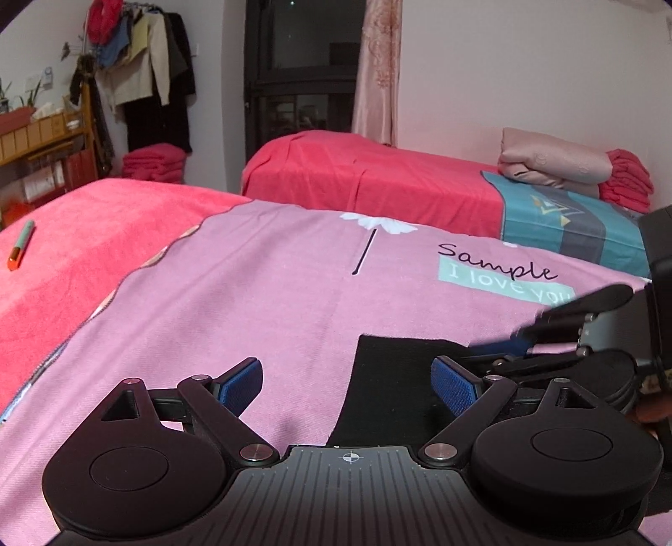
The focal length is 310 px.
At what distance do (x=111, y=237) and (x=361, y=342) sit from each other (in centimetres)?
29.6

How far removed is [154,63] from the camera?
1067 millimetres

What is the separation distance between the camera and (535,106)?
1045 mm

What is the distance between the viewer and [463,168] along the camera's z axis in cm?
107.8

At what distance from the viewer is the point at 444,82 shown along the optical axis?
113.7 cm

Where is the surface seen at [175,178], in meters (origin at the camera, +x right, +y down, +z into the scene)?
(-1.002, -0.616, 1.554)

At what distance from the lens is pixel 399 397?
205 millimetres

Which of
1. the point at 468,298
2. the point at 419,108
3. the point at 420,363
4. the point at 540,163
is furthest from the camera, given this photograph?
the point at 419,108

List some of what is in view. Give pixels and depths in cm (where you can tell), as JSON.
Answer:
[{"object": "red blanket", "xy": [84, 234], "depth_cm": 26.4}, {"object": "pink bedsheet", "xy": [261, 294], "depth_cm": 29.1}, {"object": "black pants", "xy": [390, 378], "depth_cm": 22.1}, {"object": "pen", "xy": [19, 246]}]

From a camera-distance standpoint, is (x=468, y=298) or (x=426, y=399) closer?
(x=426, y=399)

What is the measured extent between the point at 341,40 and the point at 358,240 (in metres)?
1.578

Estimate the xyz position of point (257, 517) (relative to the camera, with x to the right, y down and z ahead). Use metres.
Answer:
(-0.015, 0.040, 0.041)

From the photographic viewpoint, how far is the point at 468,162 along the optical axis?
1.194 meters

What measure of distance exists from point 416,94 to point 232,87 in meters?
1.025

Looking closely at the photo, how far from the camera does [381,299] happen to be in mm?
303

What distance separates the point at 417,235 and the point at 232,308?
0.264m

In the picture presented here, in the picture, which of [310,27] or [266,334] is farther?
[310,27]

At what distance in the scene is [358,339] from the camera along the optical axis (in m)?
0.256
